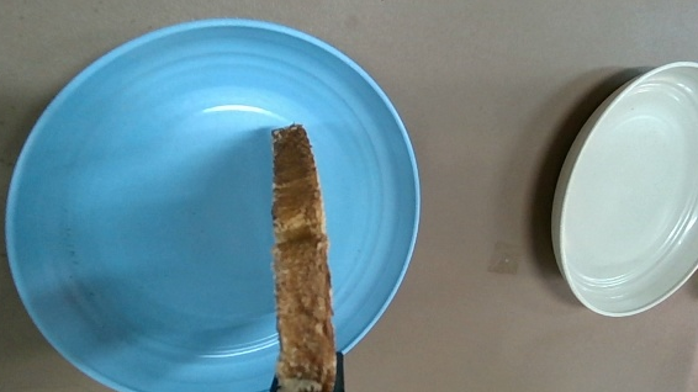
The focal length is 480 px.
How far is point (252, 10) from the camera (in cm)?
23.6
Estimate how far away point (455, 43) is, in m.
0.285
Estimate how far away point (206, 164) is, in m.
0.239
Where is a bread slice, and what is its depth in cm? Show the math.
Pixel: (307, 354)
Endpoints: (274, 265), (327, 263)
Apparent size = sqrt((327 - 274)^2 + (265 - 263)^2) = 53 px
Physical size: about 1.4 cm
Distance = focal length * physical size / apparent size = 480 * 1.4 / 53 = 12.7 cm
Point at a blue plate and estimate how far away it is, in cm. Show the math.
Pixel: (139, 228)
Endpoints: (24, 304), (396, 116)
Apparent size = sqrt((396 - 24)^2 + (304 - 116)^2) = 417 px
Physical size: about 19.5 cm
Distance = focal length * physical size / apparent size = 480 * 19.5 / 417 = 22.4 cm
